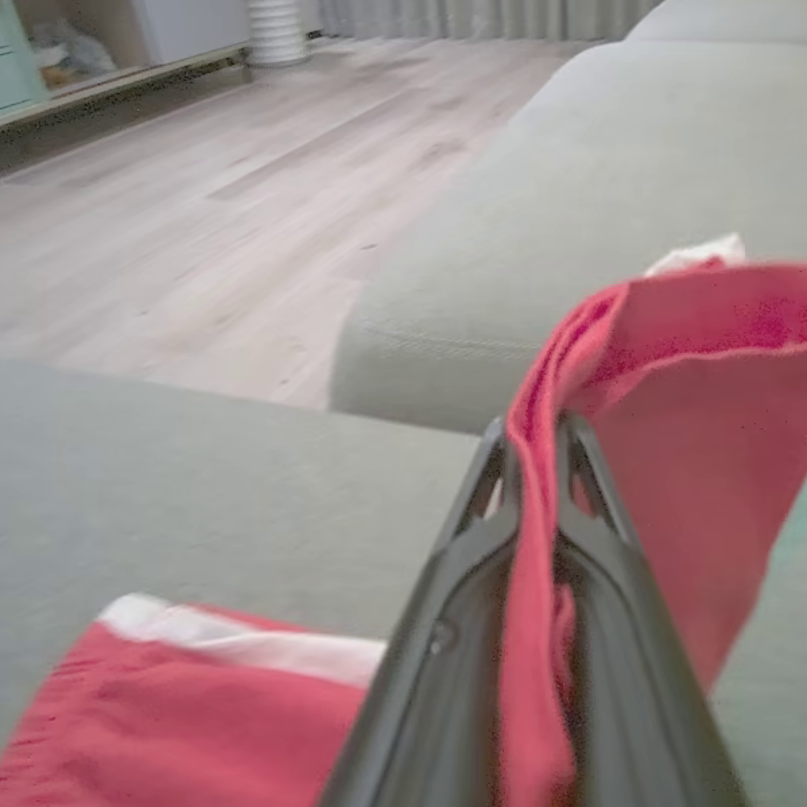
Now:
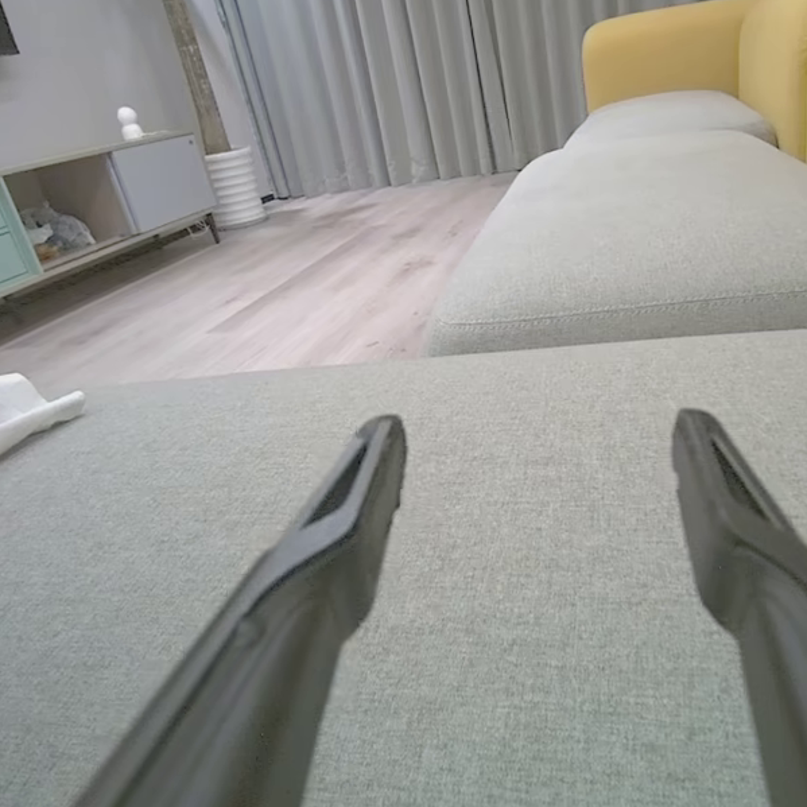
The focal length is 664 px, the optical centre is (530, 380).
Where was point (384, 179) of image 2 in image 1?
[442, 30]
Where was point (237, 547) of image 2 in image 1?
out of view
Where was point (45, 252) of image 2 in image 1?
[55, 76]
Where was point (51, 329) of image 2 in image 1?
[55, 165]
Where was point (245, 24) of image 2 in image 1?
out of view
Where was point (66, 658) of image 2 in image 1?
out of view
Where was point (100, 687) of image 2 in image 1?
out of view
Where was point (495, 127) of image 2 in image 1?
out of view
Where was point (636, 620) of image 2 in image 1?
out of view
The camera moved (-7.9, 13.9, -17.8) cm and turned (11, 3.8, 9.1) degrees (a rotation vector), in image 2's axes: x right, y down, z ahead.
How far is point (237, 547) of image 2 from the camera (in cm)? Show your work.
Same point in image 1: out of view, so can't triangulate
Depth ≈ 29.4 cm
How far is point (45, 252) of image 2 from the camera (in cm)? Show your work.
Same point in image 1: (55, 76)
Lens distortion: too large to triangulate
Depth ≈ 233.9 cm
